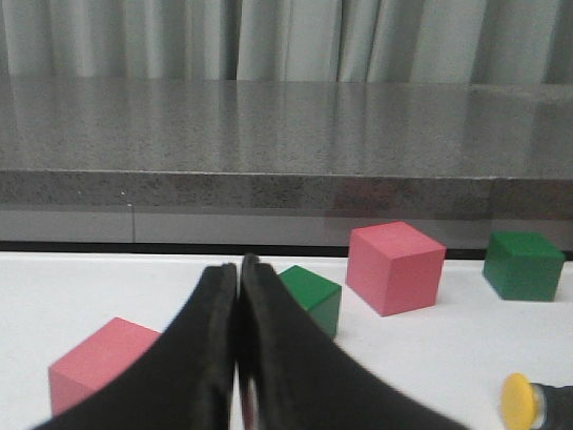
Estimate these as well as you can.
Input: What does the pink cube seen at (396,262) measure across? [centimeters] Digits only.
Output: 8.3
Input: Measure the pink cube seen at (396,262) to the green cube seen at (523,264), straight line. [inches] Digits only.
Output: 5.2
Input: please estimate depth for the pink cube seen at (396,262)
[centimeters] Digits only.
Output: 45.2
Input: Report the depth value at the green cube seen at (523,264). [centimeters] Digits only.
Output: 48.6
